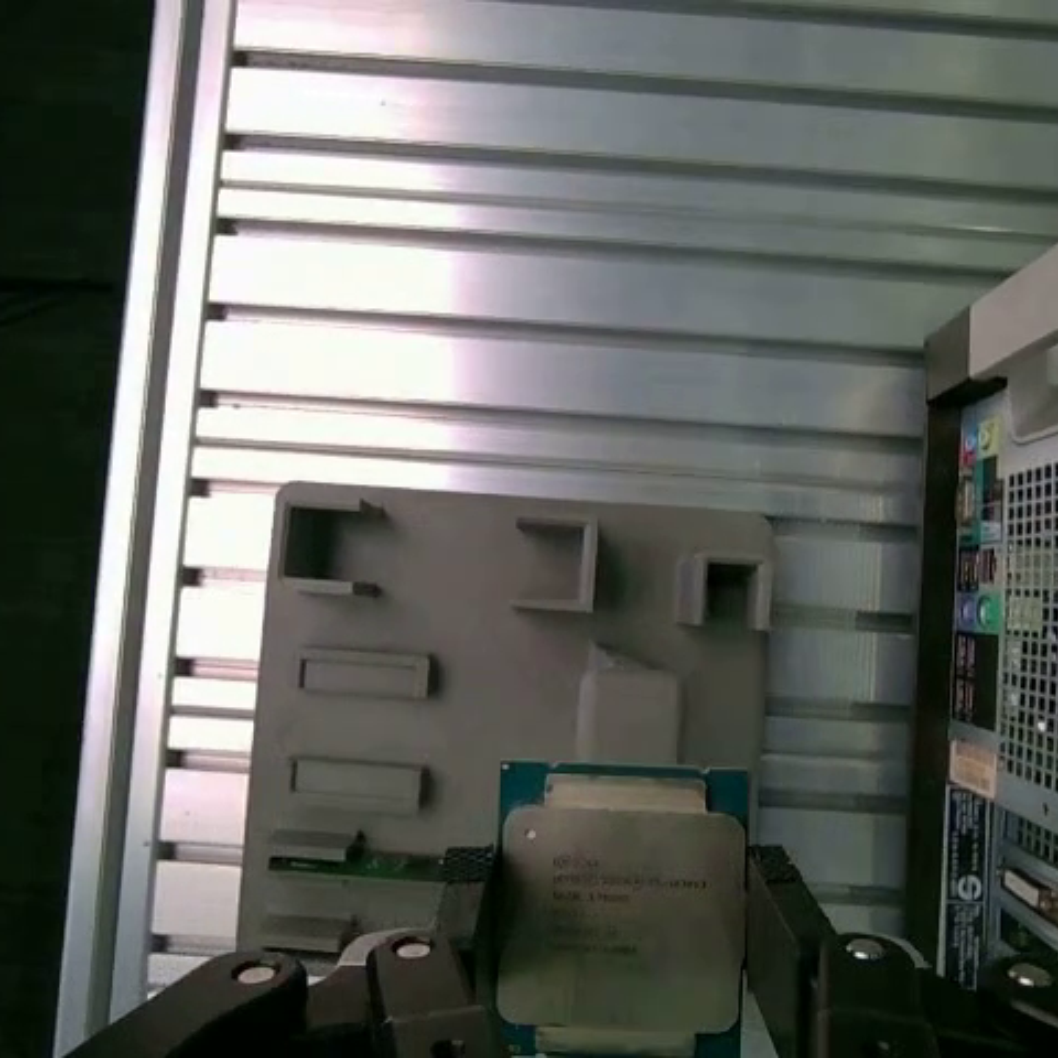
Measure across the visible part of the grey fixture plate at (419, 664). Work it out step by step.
Physical size ≈ 21.6 cm
Edge pixels: (257, 714), (758, 748)
Apparent size = √((758 − 257)² + (748 − 714)²) = 502 px
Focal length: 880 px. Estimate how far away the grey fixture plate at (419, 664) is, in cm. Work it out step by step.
Distance from the camera = focal length × physical size / apparent size = 880 × 21.6 / 502 = 37.9 cm
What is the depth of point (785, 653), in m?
0.39
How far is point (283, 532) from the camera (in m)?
0.34
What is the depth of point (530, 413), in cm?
39.2
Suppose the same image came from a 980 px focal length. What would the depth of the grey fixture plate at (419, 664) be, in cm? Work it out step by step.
Distance from the camera = focal length × physical size / apparent size = 980 × 21.6 / 502 = 42.2 cm
